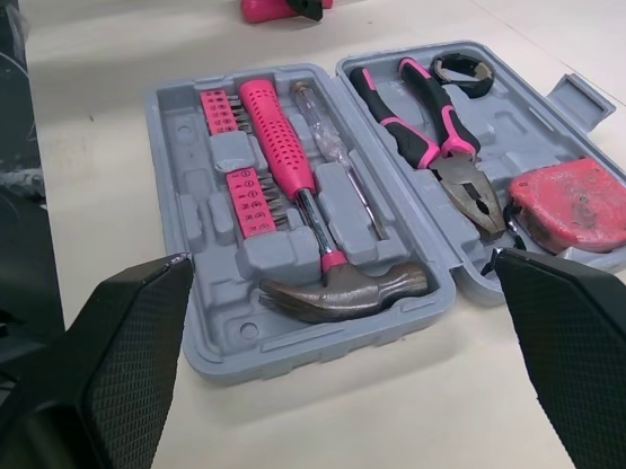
The camera sees the hammer at column 343, row 293 at a depth of 19.8 centimeters.
The depth of the slim driver at column 326, row 148 is 26.0 centimeters.
The point at column 210, row 303 lies at a distance from the pink tape measure at column 575, row 205 of about 19.0 centimeters.
